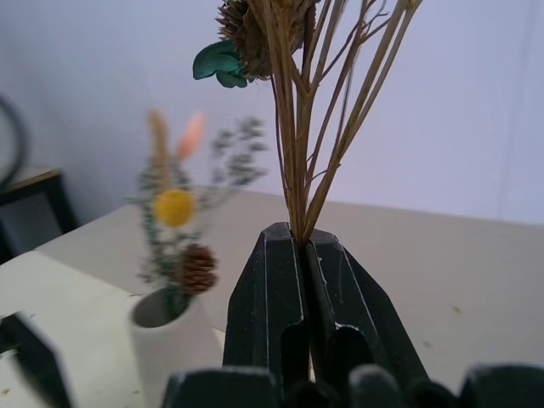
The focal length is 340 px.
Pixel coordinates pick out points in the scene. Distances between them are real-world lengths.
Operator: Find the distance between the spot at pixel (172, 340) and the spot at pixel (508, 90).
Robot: Roughly 0.547 meters
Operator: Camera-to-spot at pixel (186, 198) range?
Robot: Roughly 0.227 meters
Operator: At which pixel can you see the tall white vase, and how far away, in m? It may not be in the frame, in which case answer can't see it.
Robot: (166, 336), 0.251 meters
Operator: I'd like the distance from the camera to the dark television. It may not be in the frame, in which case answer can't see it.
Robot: can't see it
